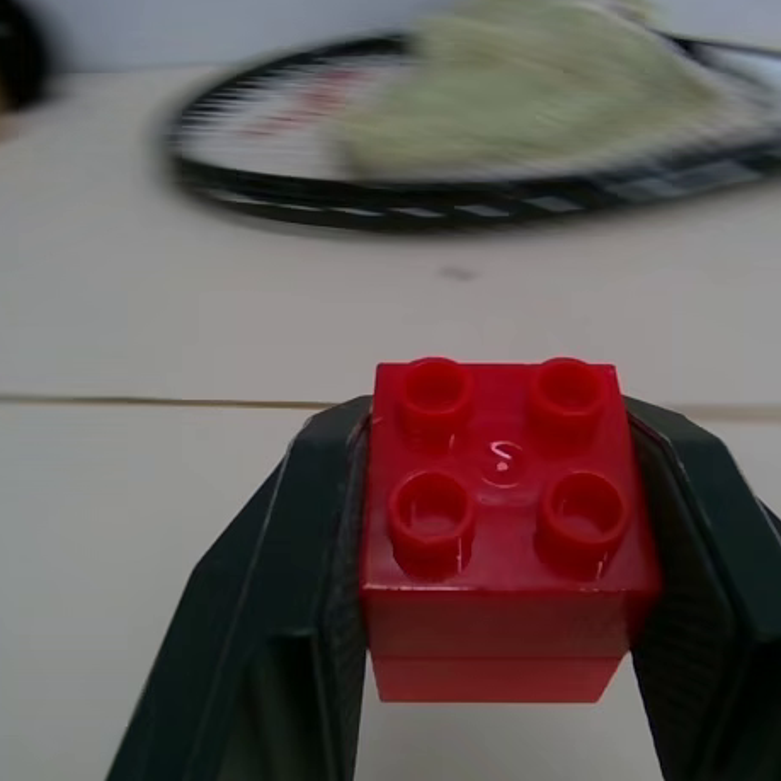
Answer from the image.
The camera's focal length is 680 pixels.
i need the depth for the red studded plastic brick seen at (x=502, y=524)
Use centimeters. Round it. 7 centimeters
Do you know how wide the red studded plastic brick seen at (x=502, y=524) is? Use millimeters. 31 millimeters
